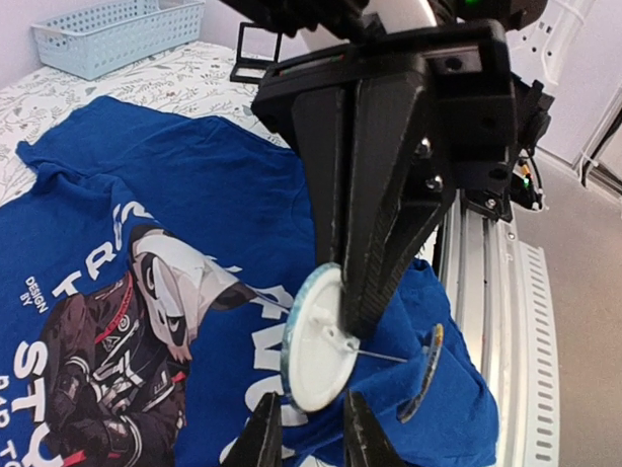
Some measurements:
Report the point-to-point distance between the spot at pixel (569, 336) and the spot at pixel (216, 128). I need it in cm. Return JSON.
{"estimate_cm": 43.4}

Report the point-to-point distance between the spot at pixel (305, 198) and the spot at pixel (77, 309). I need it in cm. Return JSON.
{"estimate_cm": 21.6}

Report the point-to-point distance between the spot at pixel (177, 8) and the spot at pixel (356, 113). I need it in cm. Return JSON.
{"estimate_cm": 60.1}

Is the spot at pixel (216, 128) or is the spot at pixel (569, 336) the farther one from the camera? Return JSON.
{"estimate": "spot at pixel (216, 128)"}

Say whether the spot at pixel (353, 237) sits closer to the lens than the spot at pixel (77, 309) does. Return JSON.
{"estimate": true}

